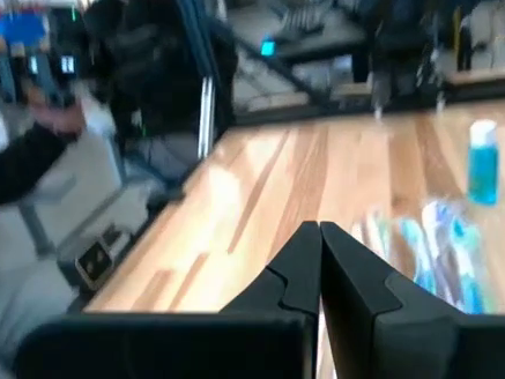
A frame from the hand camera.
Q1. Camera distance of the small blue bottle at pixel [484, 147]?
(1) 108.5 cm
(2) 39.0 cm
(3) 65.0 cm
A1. (2)

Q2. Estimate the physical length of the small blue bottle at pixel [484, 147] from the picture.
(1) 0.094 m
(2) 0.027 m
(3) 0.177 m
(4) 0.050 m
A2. (1)

